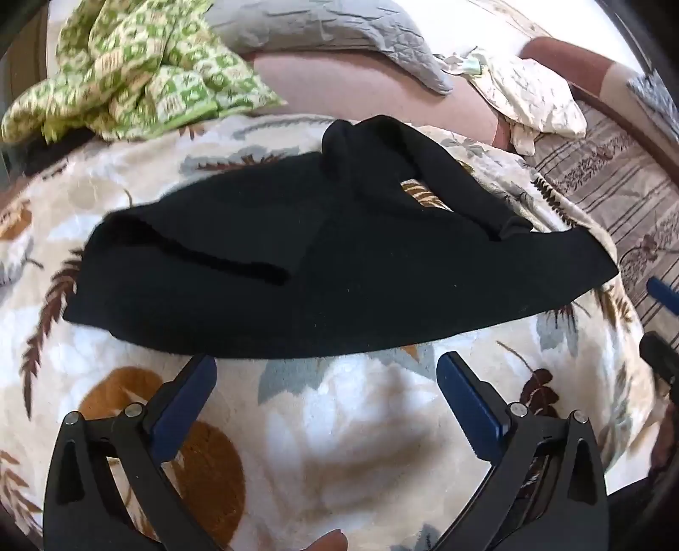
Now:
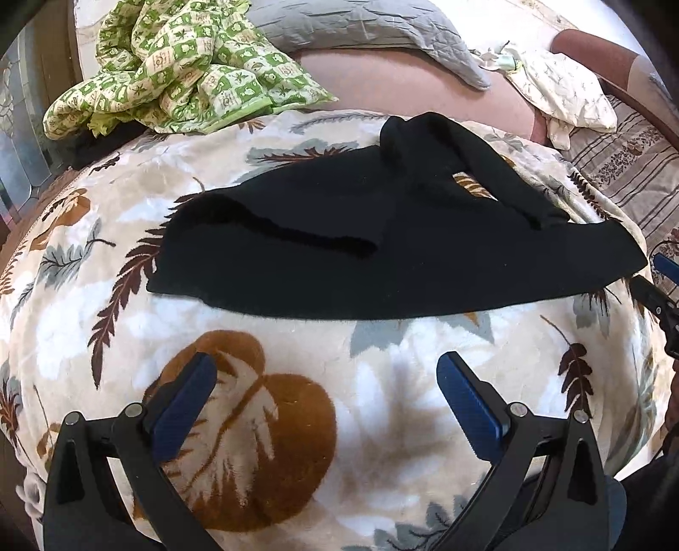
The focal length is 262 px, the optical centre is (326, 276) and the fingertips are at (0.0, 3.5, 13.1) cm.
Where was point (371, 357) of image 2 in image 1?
[283, 403]
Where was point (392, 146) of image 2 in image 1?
[331, 153]
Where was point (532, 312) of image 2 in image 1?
[487, 339]
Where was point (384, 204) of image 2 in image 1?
[307, 220]
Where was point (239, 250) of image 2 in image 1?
[148, 277]
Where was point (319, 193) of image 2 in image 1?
[236, 209]
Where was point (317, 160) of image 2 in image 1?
[249, 169]
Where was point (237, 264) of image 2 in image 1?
[145, 293]
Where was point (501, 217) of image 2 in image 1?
[454, 228]
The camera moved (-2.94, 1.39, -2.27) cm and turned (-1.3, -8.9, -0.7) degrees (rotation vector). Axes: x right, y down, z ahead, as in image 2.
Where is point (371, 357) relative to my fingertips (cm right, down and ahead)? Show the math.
Match in image 1: (283, 403)
Lens distortion: too large to triangulate
Estimated depth ≈ 14.4 cm
Right of the camera ≈ 2.6 cm
Down from the camera ≈ 4.6 cm
Offset = (right, down, depth) - fingertips = (2.6, 4.6, 14.4) - (0.0, 3.5, 13.1) = (2.6, 1.1, 1.3) cm
Between the fingers? maybe
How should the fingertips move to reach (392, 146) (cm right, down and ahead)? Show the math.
Match in image 1: (331, 153)
Lens distortion: too large to triangulate
Estimated depth ≈ 25.9 cm
Right of the camera ≈ 7.4 cm
Down from the camera ≈ -14.5 cm
Offset = (right, down, depth) - fingertips = (7.4, -14.5, 25.9) - (0.0, 3.5, 13.1) = (7.4, -18.0, 12.8) cm
Between the fingers? no
